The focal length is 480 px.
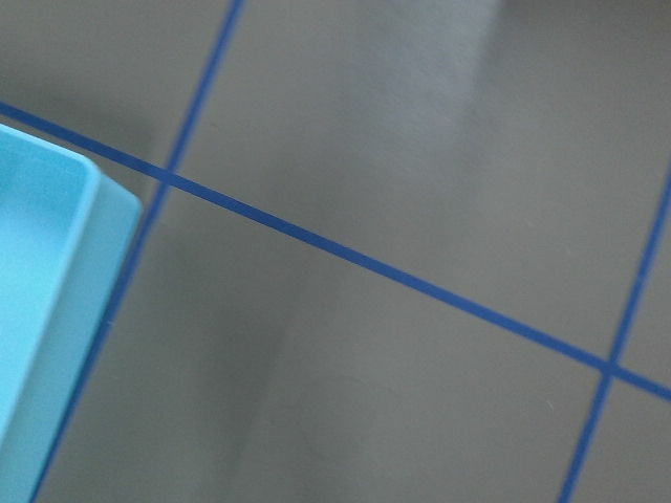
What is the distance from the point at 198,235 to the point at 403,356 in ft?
0.665

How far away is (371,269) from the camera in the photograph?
0.409 m

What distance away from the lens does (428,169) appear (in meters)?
0.425

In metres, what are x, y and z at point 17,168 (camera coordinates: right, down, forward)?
(-0.255, -0.065, 0.387)

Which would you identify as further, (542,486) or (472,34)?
(472,34)

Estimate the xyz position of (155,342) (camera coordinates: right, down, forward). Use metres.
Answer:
(-0.151, 0.077, 0.405)

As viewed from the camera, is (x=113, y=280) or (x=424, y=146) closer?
(x=113, y=280)

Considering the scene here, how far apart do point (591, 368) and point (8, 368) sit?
47.2cm

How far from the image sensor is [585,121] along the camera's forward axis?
42.8cm

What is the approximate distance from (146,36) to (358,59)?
18.8 cm

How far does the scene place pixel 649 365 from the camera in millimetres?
408

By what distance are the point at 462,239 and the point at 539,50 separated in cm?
18.5

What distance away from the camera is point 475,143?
426 millimetres

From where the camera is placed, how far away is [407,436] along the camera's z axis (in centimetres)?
40.5

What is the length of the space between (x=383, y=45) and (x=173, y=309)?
295mm

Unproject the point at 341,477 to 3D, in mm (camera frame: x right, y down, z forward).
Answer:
(5, 190, 403)

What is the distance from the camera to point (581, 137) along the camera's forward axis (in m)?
0.427

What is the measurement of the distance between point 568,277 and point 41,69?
50.0 centimetres

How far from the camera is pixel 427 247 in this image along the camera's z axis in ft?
1.375

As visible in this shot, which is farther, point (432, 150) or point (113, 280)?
point (432, 150)

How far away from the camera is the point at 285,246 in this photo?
1.368 ft
